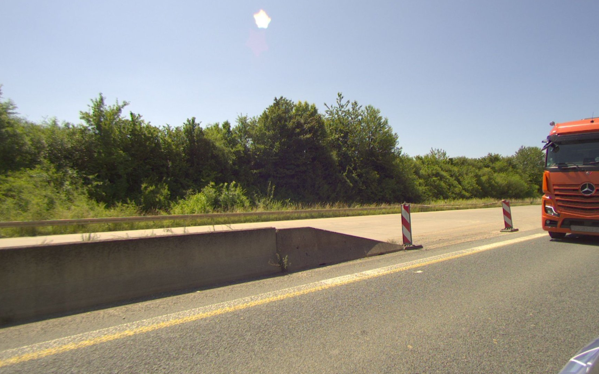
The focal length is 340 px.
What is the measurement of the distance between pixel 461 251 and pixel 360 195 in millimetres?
34596

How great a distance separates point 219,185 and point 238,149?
5670 mm

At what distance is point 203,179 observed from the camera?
31.7m

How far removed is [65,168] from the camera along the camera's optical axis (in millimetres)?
25012

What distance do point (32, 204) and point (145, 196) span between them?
669 cm

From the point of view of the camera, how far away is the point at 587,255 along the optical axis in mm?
7995

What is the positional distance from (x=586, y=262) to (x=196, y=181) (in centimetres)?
2934

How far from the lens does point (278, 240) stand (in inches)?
258

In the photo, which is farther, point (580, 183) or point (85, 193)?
point (85, 193)

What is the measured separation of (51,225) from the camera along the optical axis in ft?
62.7

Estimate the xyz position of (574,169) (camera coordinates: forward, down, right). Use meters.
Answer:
(10.29, -0.51, 8.31)

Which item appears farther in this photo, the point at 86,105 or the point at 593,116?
the point at 86,105

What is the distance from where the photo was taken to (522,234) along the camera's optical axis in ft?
39.1

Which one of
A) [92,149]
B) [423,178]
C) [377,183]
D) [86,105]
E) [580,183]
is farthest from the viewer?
[423,178]

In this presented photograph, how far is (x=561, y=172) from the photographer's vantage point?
10.5 meters

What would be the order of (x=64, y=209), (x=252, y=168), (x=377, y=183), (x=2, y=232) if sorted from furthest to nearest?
(x=377, y=183) → (x=252, y=168) → (x=64, y=209) → (x=2, y=232)

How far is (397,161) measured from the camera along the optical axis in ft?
151

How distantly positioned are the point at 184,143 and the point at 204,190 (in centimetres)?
581

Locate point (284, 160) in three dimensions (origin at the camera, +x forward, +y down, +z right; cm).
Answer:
(3659, -271, -155)

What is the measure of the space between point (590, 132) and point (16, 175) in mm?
29269

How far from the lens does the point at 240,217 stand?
26.0 m

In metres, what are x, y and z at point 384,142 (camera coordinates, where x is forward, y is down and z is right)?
(46.99, -5.79, 11.60)

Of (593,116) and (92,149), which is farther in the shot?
(92,149)
